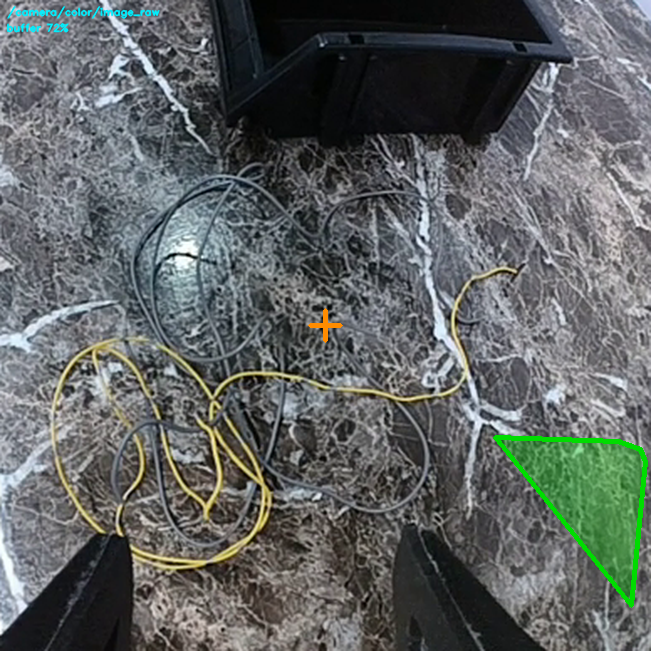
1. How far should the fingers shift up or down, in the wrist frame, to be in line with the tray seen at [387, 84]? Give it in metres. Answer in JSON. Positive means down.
{"down_m": -0.053}
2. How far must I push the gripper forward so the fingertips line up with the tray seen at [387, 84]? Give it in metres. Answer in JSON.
{"value_m": 0.222}
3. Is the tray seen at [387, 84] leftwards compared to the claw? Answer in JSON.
{"value": false}
